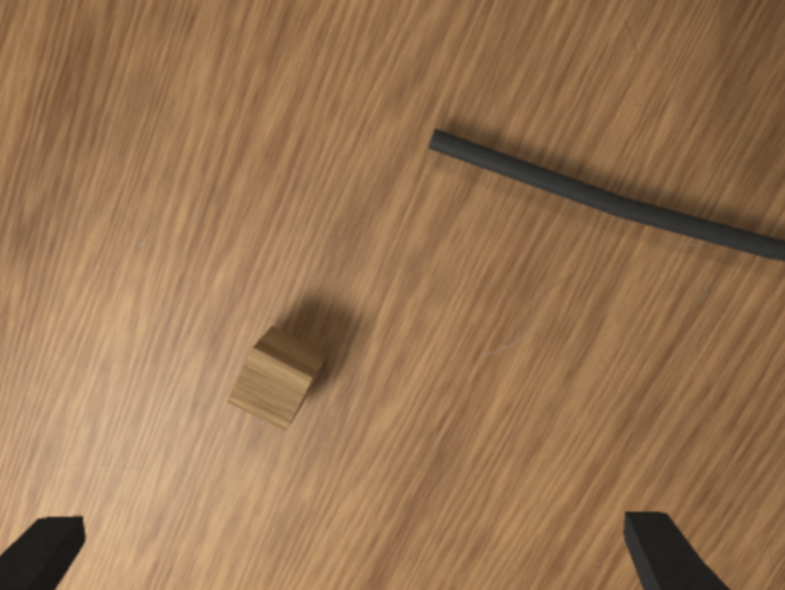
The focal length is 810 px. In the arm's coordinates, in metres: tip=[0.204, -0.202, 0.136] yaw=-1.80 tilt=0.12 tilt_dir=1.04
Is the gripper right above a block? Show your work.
Block: at (278, 378)
Where the gripper would land: (445, 262)
Offset right in the picture ≈ -0.051 m
Offset up in the picture ≈ -0.035 m
Picture right, in the arm's axes = (cos(yaw), sin(yaw)) = (cos(-1.80), sin(-1.80)) = (-0.227, -0.974)
Picture up, in the arm's axes = (-sin(yaw), cos(yaw)) = (0.974, -0.227)
Move = offset right * picture right + offset up * picture up = -0.051 * (-0.227, -0.974) + (-0.035) * (0.974, -0.227) = (-0.023, 0.058) m
New position = tip + move = (0.204, -0.202) + (-0.023, 0.058) = (0.181, -0.144) m
Length of the move = sqrt((-0.023)^2 + 0.058^2) = 0.062 m
Lined up (within 0.02 m)? 0.062 >= 0.02, so no
